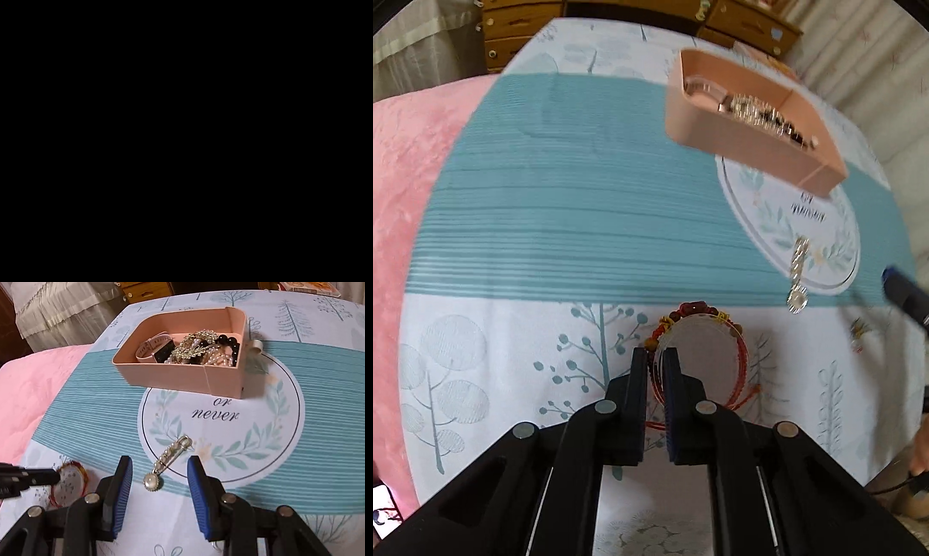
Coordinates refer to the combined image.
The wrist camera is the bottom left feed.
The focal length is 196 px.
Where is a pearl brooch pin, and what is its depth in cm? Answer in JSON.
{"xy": [165, 462], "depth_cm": 20.1}
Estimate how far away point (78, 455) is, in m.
0.252
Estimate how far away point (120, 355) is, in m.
0.280
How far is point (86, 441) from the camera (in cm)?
26.2
